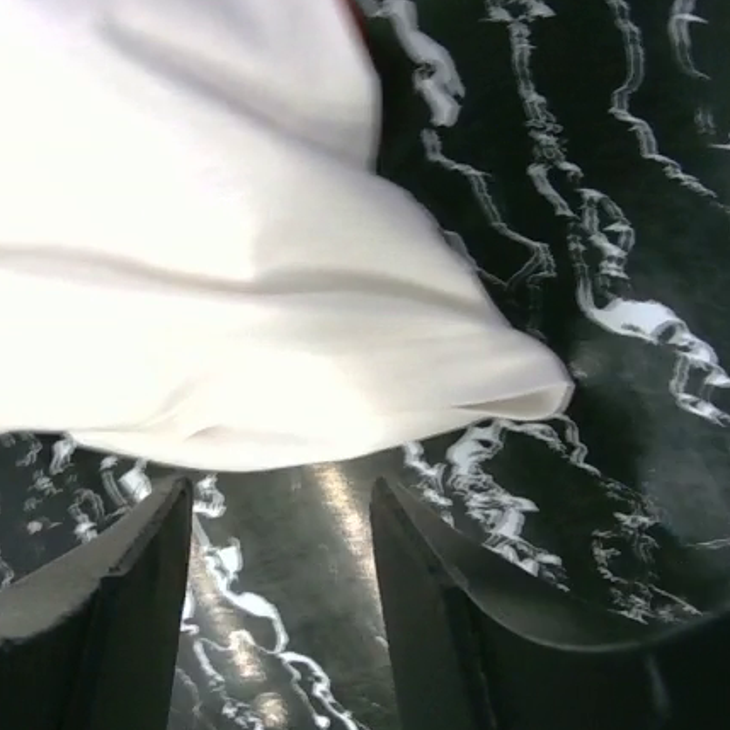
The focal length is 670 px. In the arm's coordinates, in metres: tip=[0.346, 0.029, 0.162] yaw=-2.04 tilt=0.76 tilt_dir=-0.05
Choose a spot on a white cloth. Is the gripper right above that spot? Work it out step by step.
White cloth: pixel (108, 208)
Going straight down, the gripper lands at: (400, 396)
Error right in the picture ≈ -0.098 m
Error up in the picture ≈ 0.072 m
Picture right, in the arm's axes = (cos(yaw), sin(yaw)) = (cos(-2.04), sin(-2.04)) = (-0.452, -0.892)
Picture up, in the arm's axes = (-sin(yaw), cos(yaw)) = (0.892, -0.452)
Move = error right * picture right + error up * picture up = -0.098 * (-0.452, -0.892) + 0.072 * (0.892, -0.452) = (0.109, 0.055) m
Goal = tip + move = (0.346, 0.029) + (0.109, 0.055) = (0.455, 0.084) m
Length of the move = sqrt(0.109^2 + 0.055^2) = 0.122 m
Lined up (within 0.02 m)? 0.122 >= 0.02, so no
